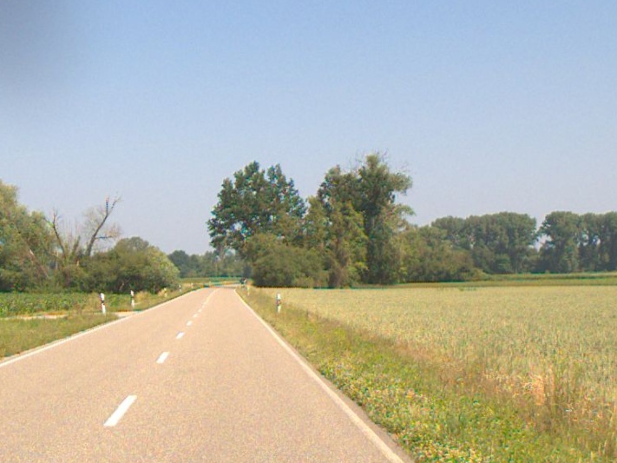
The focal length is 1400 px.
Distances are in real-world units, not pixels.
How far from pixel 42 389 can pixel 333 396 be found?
4.22 meters

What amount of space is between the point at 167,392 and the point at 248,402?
184 centimetres

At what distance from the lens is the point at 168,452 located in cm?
1274

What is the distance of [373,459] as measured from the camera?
12.5 m

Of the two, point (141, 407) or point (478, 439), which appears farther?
point (141, 407)

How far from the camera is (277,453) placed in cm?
1262

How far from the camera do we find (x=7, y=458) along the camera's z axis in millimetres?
12074

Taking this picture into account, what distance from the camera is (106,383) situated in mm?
21015

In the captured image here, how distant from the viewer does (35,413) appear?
16.2 m

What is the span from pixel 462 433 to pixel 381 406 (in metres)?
4.19

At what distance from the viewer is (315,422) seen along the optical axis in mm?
15494

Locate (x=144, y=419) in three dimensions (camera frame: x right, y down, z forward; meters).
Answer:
(-1.85, 2.02, 15.71)

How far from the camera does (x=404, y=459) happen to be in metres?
12.4

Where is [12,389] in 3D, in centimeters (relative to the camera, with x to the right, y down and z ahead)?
(-425, 216, 1992)

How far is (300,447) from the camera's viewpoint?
1325cm

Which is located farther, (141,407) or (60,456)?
(141,407)

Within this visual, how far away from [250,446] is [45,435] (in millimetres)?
2191

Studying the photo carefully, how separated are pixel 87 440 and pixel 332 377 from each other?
31.5ft

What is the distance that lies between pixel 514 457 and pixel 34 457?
4473 millimetres

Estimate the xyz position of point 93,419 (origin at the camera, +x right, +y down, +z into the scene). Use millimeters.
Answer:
(-2433, 2021, 15676)
